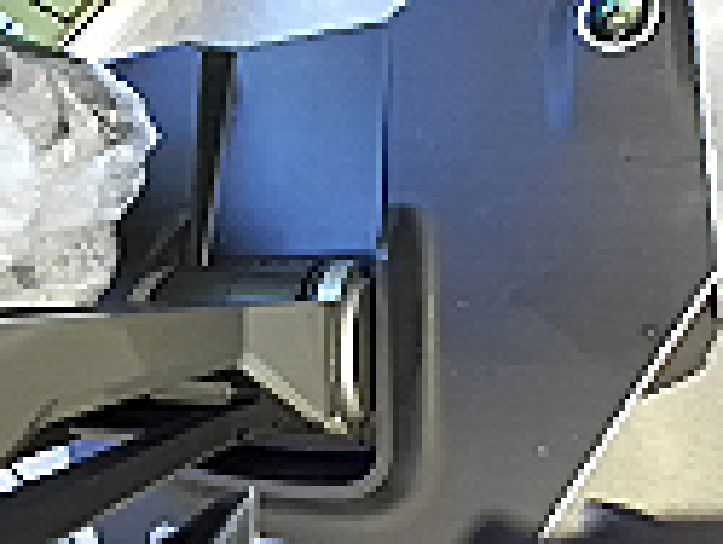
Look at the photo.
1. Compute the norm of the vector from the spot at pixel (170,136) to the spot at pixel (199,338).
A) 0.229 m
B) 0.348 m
B
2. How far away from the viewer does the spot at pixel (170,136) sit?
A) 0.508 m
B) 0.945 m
A
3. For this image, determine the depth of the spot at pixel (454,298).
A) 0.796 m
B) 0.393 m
B
